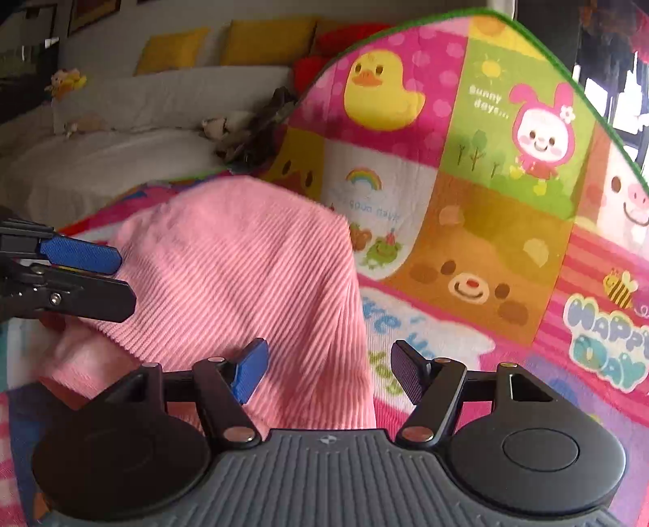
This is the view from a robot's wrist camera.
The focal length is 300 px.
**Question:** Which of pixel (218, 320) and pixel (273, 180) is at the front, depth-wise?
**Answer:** That's pixel (218, 320).

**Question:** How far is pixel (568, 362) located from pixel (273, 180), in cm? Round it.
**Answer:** Around 58 cm.

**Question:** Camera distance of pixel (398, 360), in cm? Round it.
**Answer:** I'd estimate 12 cm.

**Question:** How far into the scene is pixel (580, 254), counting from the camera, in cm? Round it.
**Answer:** Approximately 27 cm.

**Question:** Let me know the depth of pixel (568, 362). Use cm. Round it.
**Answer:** Roughly 23 cm.

